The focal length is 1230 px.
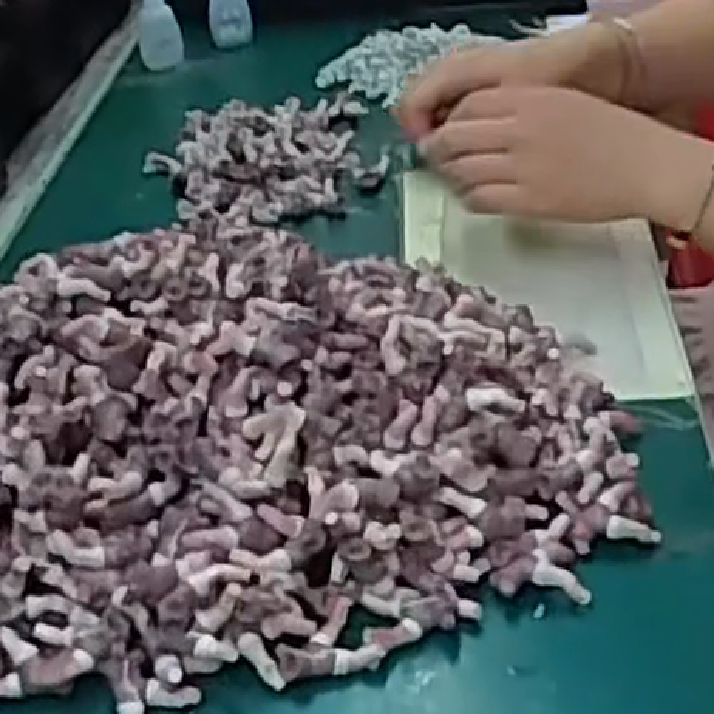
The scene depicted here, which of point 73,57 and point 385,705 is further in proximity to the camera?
point 73,57

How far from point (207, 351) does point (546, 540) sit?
159mm

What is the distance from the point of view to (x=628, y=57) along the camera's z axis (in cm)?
79.0

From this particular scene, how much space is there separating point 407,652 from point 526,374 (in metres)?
0.152

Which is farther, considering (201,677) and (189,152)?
(189,152)

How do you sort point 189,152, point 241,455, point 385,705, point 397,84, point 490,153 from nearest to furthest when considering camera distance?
point 385,705, point 241,455, point 490,153, point 189,152, point 397,84

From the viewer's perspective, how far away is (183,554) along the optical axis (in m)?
0.467

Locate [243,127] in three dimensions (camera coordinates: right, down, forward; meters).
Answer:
(-0.077, -0.156, 0.834)

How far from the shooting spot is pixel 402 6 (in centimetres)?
108.7

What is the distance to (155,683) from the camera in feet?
1.466

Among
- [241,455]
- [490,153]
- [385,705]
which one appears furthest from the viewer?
[490,153]

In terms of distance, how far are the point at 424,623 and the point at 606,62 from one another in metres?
0.461

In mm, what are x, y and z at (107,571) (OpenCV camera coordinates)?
(-95, 82, 470)

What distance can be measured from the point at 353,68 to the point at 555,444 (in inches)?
19.53

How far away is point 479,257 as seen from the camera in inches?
27.71

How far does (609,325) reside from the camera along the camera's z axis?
0.621m

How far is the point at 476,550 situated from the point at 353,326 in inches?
4.74

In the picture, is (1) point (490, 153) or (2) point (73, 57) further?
(2) point (73, 57)

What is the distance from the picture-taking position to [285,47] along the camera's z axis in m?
1.045

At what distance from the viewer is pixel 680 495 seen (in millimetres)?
514

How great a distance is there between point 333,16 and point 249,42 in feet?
0.277

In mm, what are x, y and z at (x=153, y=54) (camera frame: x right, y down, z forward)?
(-164, -244, 989)

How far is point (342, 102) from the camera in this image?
0.889 meters
